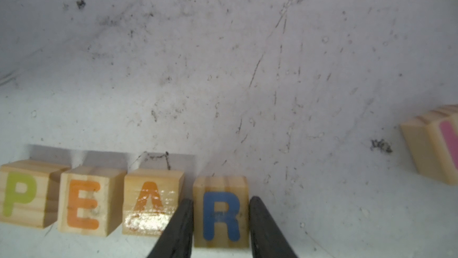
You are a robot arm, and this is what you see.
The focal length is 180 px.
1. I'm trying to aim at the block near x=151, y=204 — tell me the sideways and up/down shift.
1.5 inches left, then 0.1 inches up
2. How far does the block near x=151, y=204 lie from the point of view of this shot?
approx. 3.7 inches
